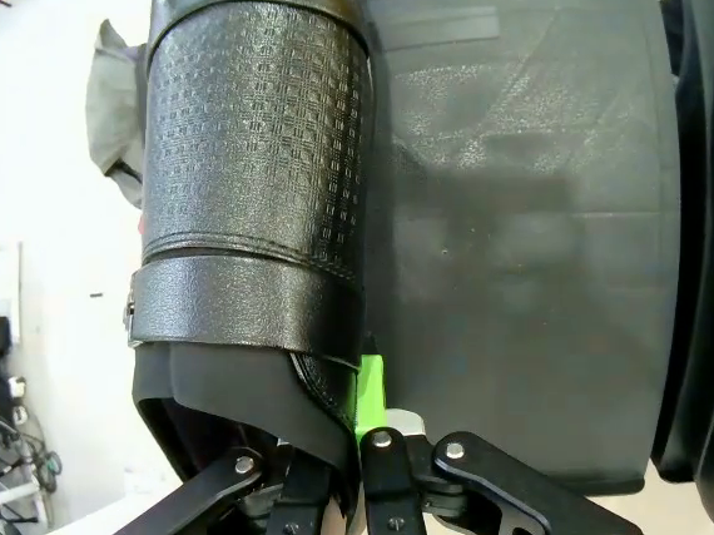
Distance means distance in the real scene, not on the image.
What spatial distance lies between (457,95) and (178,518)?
0.577 ft

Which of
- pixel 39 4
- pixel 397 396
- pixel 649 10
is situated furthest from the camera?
pixel 39 4

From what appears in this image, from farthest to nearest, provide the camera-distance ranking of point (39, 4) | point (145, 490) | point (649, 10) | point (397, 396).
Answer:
1. point (39, 4)
2. point (145, 490)
3. point (397, 396)
4. point (649, 10)

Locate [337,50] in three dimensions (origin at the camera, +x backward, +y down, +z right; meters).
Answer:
(-0.118, -0.061, -0.005)

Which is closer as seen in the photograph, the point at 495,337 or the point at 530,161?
the point at 530,161

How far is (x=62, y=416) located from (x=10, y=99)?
1756 mm

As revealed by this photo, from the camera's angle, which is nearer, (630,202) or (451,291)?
(630,202)

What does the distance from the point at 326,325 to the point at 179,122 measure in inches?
2.55

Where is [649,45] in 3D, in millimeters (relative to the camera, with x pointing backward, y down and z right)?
(-145, -91, 121)

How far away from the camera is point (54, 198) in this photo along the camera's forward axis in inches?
67.27

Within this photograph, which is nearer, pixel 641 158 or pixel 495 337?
pixel 641 158

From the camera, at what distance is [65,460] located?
1.675 m

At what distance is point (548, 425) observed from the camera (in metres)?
0.199

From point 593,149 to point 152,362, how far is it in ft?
0.574

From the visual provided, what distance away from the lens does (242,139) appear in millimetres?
106

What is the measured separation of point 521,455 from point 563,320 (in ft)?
0.246

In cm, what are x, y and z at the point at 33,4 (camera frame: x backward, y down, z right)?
(-193.0, -160.3, -197.6)

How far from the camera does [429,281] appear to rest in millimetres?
201

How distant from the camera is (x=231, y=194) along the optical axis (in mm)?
105

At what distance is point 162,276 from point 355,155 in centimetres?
6.0

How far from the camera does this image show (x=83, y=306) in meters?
1.616

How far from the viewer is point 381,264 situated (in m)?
0.206

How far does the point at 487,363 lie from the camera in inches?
7.96
